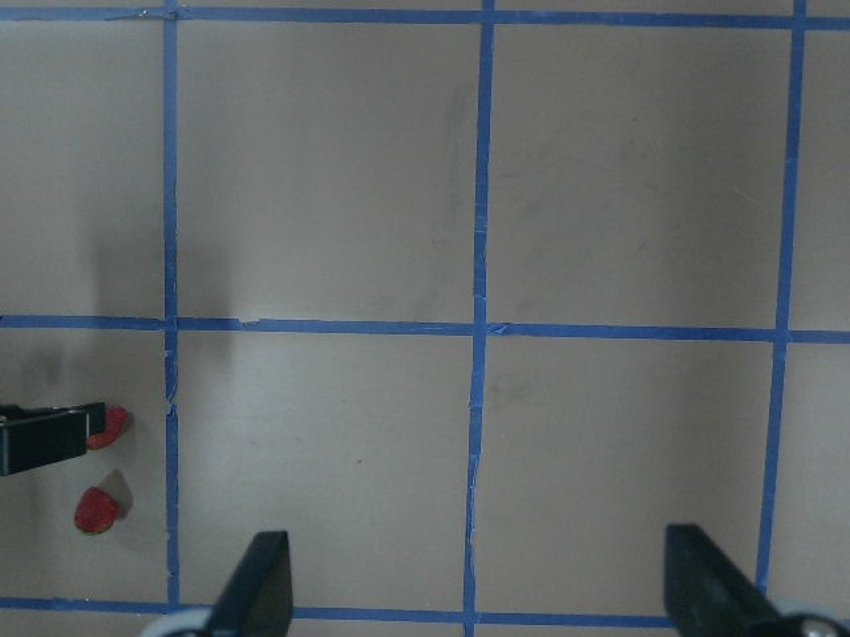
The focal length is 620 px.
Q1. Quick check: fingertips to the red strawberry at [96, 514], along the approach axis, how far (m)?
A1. Something like 0.297 metres.

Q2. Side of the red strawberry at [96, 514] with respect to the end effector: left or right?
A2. Left!

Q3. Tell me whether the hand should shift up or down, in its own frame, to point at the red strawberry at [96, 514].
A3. Move the gripper down.

